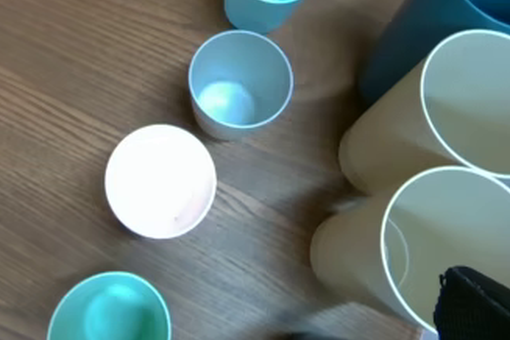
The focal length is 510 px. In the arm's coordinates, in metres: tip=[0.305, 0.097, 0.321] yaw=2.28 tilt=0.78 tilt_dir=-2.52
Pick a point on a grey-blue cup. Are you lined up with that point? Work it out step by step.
Grey-blue cup: at (239, 70)
Spot straight below the gripper: (153, 274)
Gap right in the picture ≈ 0.067 m
Gap up in the picture ≈ 0.165 m
Picture right, in the arm's axes = (cos(yaw), sin(yaw)) = (cos(2.28), sin(2.28)) = (-0.651, 0.759)
Picture up, in the arm's axes = (-sin(yaw), cos(yaw)) = (-0.759, -0.651)
Move = gap right · picture right + gap up · picture up = 0.067 · (-0.651, 0.759) + 0.165 · (-0.759, -0.651) = (-0.169, -0.057) m
Target = tip + move = (0.305, 0.097) + (-0.169, -0.057) = (0.136, 0.040) m
Distance to move = √((-0.169)² + (-0.057)²) = 0.178 m
Lined up (within 0.02 m)? 0.178 ≥ 0.02, so no
